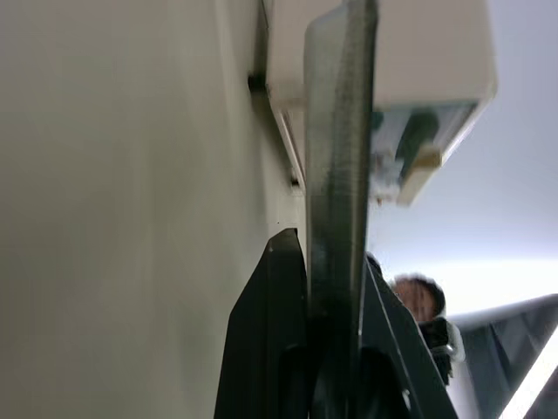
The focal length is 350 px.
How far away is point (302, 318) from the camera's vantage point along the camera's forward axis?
0.062 meters

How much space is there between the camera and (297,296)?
0.215 feet

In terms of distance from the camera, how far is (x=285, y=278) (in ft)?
0.226

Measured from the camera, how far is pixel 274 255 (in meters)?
0.075

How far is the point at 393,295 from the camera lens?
6.8cm
